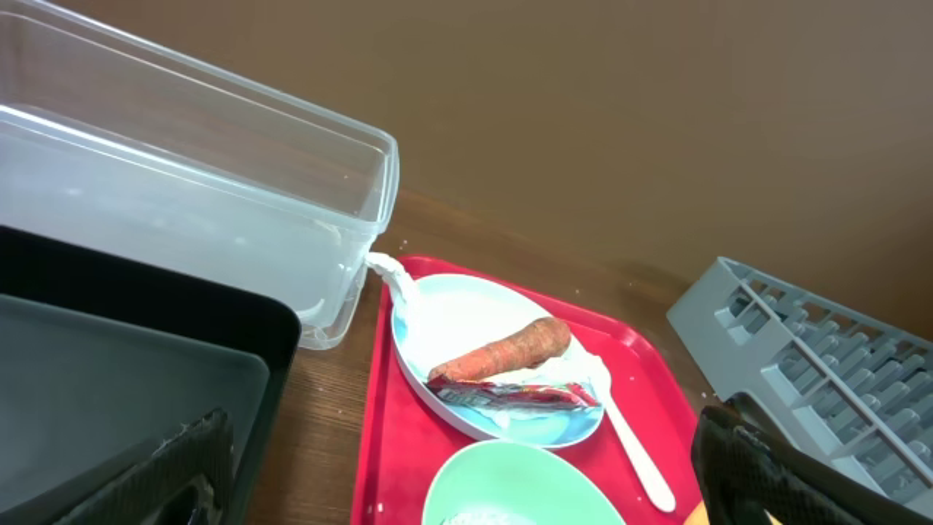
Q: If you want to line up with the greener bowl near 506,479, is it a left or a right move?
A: right
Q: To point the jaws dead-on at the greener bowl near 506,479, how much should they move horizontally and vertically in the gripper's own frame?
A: 0.023 m to the right / 0.156 m down
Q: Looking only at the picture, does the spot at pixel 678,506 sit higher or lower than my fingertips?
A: lower
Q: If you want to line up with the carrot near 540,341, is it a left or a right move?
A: right
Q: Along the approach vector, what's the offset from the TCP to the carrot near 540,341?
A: 0.240 m
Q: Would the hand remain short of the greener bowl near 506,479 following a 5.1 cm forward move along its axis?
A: yes
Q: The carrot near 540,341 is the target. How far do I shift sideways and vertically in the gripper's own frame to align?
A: 0.058 m to the right / 0.149 m down
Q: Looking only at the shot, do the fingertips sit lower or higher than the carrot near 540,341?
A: lower
